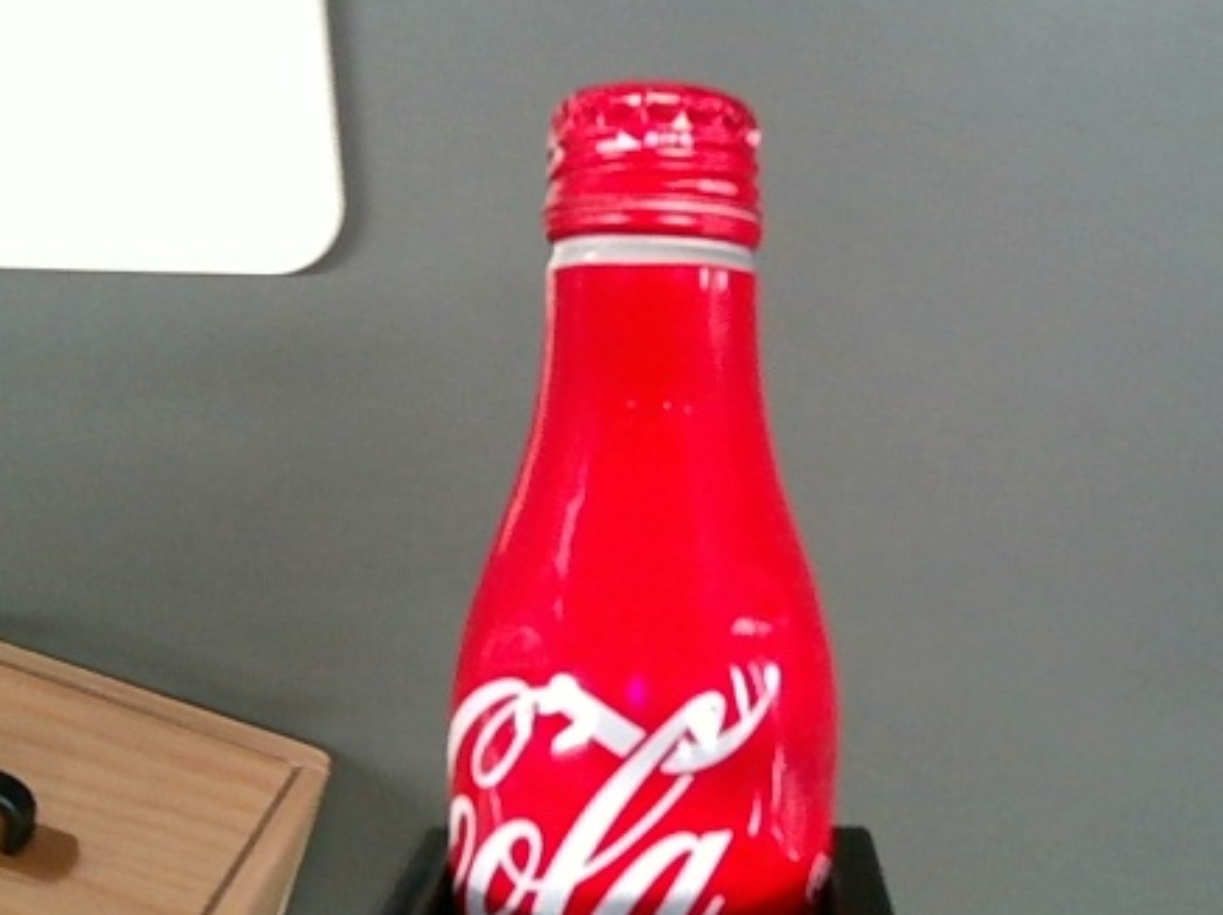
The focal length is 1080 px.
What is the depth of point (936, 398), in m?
0.52
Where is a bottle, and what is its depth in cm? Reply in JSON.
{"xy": [645, 670], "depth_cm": 12.0}
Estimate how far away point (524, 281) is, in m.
0.49
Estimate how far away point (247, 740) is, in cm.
57.5
